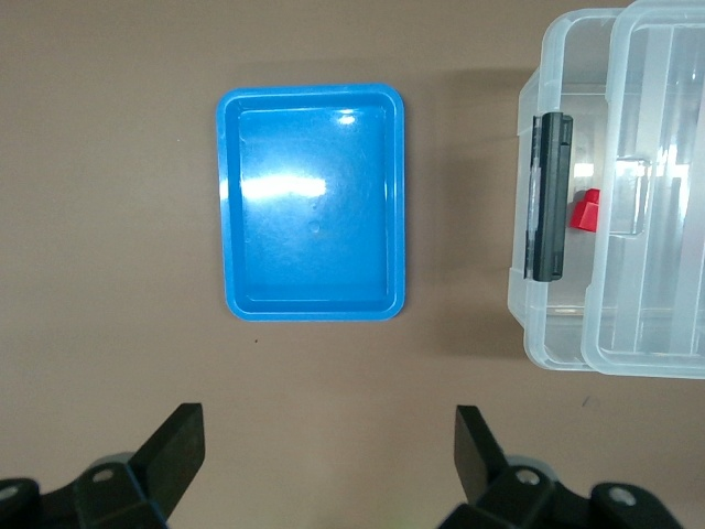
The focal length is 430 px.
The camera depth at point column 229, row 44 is 61.1 cm.
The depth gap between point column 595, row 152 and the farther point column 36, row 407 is 9.3 cm.
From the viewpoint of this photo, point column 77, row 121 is 63.5 cm away.
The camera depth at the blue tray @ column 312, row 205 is 63.5 cm.
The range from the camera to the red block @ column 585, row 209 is 58.1 cm.
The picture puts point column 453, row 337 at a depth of 65.3 cm.
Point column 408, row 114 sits 61.3 cm from the camera.
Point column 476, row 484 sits 12.3 cm from the camera.
